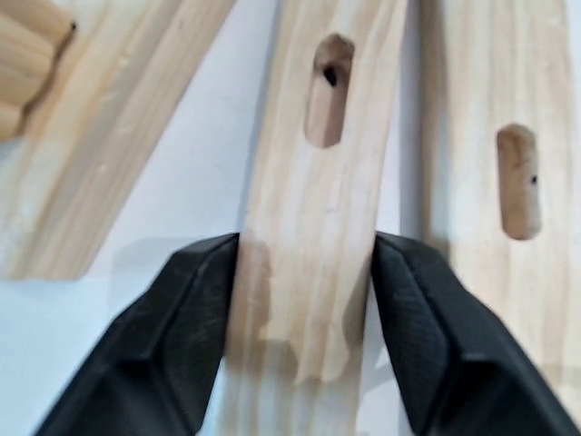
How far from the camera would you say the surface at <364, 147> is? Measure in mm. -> 88 mm, roughly.
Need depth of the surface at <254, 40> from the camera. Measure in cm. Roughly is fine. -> Roughly 11 cm from the viewpoint.
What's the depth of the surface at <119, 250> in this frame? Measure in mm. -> It's roughly 103 mm from the lens.
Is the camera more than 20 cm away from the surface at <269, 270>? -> No
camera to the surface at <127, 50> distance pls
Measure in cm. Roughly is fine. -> Around 8 cm.
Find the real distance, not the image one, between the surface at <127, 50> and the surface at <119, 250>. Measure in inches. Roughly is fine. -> Around 3 in.
